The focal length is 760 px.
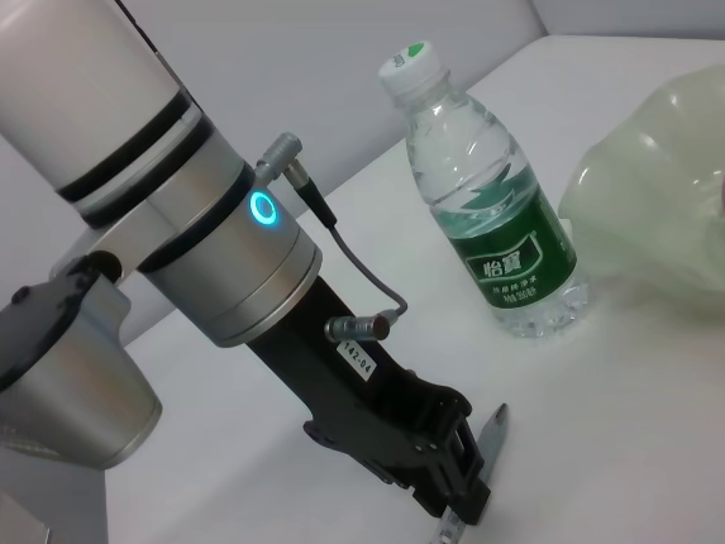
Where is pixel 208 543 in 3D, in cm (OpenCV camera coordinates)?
(-9.2, 16.3, 46.6)

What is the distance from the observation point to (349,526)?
0.409m

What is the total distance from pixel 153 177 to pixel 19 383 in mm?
77

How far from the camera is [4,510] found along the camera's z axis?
154.1 cm

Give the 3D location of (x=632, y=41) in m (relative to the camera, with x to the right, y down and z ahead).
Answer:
(0.248, -0.213, 0.705)

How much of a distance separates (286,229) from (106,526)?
0.353m

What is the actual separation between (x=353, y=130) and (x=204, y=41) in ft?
0.589

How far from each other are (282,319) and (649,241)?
0.813 ft

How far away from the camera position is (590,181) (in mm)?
448

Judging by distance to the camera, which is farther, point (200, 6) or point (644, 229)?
point (200, 6)

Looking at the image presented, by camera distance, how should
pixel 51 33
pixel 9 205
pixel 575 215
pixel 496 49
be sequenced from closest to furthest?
1. pixel 51 33
2. pixel 575 215
3. pixel 9 205
4. pixel 496 49

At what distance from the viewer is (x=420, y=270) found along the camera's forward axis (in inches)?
23.08

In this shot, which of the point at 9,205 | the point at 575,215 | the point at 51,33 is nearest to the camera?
the point at 51,33

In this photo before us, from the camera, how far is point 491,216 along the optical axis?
0.398m

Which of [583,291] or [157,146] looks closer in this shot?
[157,146]

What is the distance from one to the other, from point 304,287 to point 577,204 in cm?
21.0

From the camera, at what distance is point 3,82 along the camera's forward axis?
0.763 feet

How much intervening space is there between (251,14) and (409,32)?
16.7cm

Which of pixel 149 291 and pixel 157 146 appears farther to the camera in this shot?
pixel 149 291

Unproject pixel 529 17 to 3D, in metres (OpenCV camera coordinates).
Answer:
(0.183, -0.280, 0.840)

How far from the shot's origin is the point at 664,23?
0.663m

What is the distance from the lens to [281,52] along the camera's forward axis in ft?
2.568

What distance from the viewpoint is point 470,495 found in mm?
340
